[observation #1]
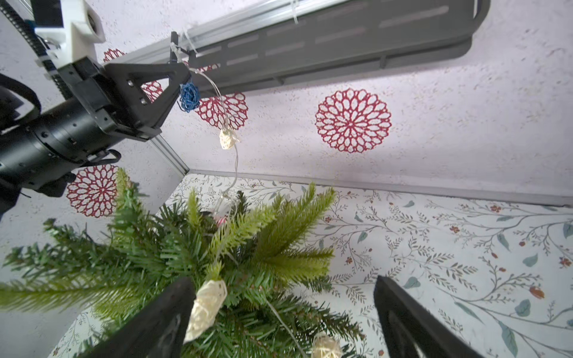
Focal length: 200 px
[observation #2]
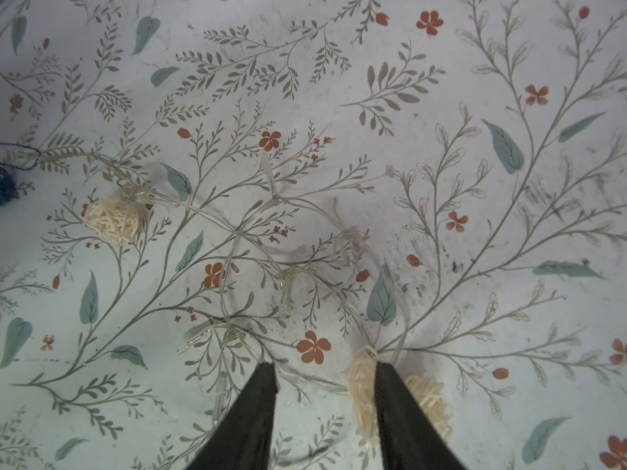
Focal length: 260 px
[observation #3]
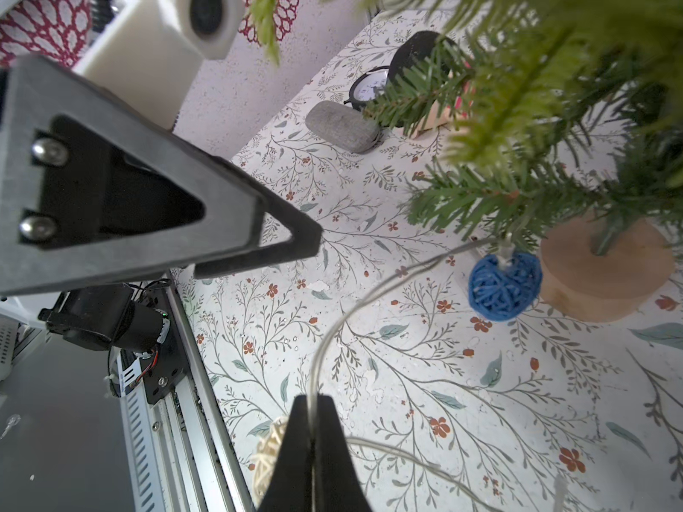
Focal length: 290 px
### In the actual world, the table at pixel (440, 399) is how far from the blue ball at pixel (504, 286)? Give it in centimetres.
Around 12.8 centimeters

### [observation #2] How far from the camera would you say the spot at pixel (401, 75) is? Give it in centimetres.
Around 16.7 centimeters

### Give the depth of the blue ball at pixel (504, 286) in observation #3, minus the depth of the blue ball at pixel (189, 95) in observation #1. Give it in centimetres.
-4.1 centimeters

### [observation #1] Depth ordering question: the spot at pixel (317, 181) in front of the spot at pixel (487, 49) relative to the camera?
No

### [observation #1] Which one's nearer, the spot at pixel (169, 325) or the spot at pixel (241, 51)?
The spot at pixel (169, 325)

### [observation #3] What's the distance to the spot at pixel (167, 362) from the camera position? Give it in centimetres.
Around 39.6 centimeters

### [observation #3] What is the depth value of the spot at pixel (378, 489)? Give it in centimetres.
Around 25.7 centimeters

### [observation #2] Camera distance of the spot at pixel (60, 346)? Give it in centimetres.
Around 18.8 centimeters

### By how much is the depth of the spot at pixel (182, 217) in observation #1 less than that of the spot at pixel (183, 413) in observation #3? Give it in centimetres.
15.8 centimeters

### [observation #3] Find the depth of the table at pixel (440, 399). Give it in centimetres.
Around 27.4 centimeters

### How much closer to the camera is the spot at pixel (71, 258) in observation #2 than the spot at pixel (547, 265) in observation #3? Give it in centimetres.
6.0 centimeters

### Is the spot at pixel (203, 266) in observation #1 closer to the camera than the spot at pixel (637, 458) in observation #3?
Yes

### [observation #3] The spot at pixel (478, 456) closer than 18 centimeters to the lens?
No

